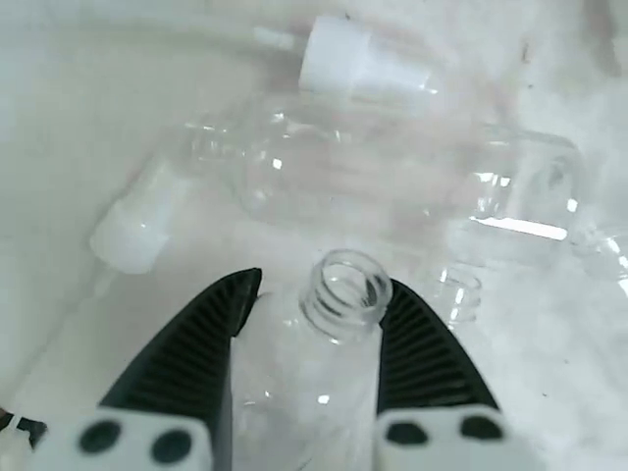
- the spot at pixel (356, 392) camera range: 17.8 centimetres
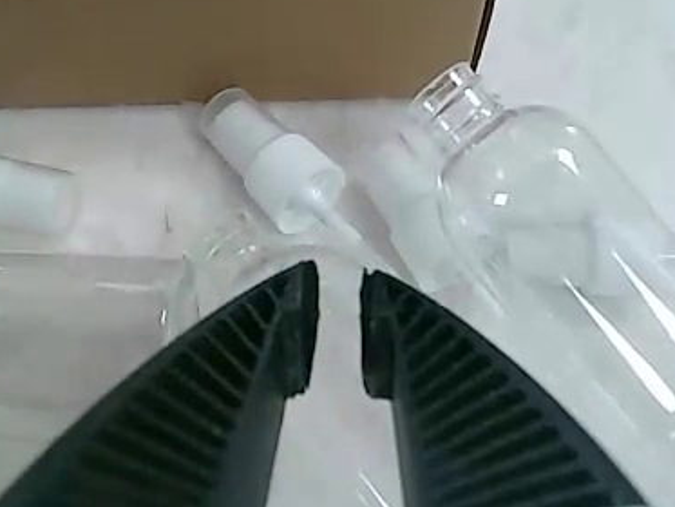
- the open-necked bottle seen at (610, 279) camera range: 23.3 centimetres
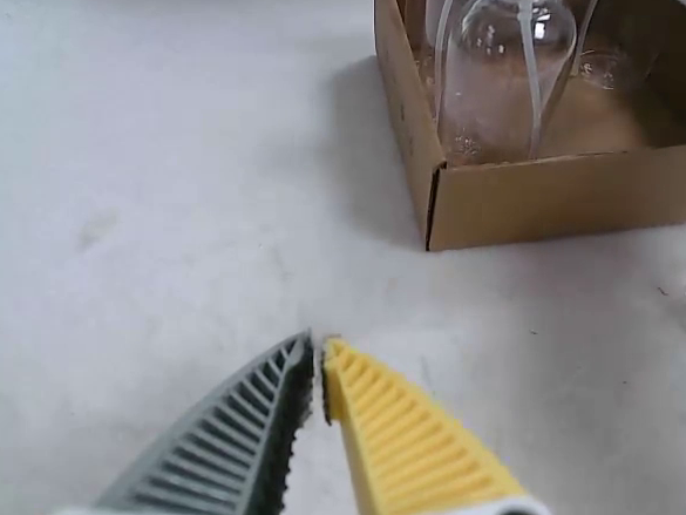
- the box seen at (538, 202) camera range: 21.7 centimetres
